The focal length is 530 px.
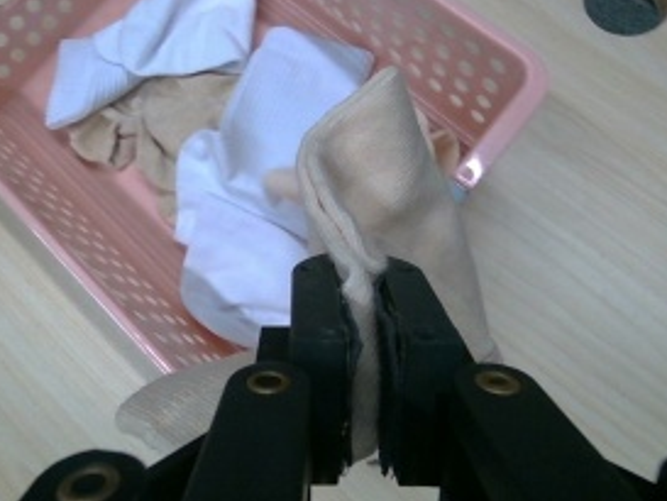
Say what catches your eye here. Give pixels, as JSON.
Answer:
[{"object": "sock", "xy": [394, 186]}, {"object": "basket", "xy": [96, 235]}]

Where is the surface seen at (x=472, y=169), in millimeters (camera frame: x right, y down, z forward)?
(58, -34, 228)

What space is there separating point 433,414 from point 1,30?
1.211 ft

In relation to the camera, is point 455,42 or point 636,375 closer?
point 455,42

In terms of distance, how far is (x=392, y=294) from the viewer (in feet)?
0.297

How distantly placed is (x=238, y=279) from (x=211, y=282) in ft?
0.053

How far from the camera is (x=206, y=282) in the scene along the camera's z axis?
0.995ft

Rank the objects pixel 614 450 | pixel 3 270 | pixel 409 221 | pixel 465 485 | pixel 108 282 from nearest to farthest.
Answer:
pixel 465 485 → pixel 409 221 → pixel 108 282 → pixel 614 450 → pixel 3 270

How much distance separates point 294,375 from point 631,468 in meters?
0.271

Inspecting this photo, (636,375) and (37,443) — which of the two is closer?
(636,375)

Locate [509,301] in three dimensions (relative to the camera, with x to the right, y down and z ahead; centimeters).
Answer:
(9.6, 2.8, 29.6)

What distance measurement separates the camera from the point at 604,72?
12.54 inches

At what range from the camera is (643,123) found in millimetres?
310

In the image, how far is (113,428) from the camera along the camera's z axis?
0.994 ft

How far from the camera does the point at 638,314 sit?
0.287m

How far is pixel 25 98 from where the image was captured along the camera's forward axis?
0.356 m

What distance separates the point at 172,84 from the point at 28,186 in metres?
0.107

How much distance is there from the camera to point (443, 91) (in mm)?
302
